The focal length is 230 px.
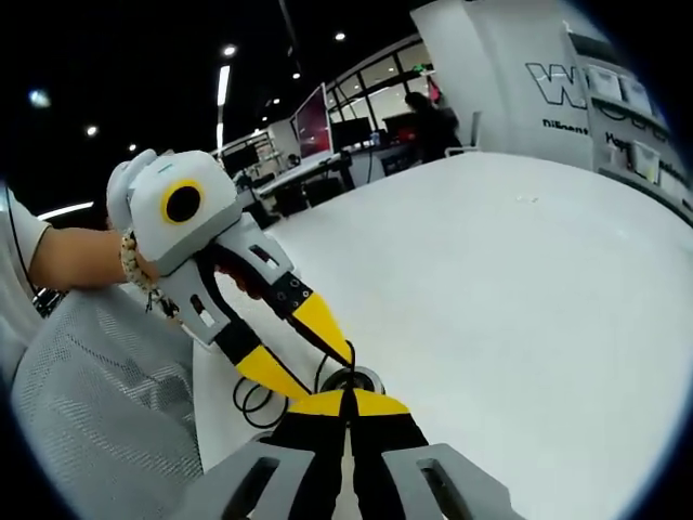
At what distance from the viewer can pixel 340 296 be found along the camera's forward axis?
0.24m

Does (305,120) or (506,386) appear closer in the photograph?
(506,386)

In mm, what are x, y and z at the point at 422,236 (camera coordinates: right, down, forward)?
(98, -51, 293)

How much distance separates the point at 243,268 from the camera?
0.14 metres

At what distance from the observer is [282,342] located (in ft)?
0.69

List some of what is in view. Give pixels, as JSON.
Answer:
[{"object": "wall panel", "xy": [556, 77]}]

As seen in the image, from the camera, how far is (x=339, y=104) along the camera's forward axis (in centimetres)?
306.5

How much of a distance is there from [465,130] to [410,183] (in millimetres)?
1571

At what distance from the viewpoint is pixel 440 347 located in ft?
0.52

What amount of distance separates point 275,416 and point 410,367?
109mm

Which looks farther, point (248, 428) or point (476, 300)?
point (476, 300)

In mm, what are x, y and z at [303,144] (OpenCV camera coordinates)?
(-168, -476, 732)

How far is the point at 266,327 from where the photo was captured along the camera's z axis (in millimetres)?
236

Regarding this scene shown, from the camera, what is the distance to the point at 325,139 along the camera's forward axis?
0.57 metres

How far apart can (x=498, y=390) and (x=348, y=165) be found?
734mm

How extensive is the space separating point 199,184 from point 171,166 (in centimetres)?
2.2

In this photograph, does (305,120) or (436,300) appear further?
(305,120)

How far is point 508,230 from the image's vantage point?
0.24 meters
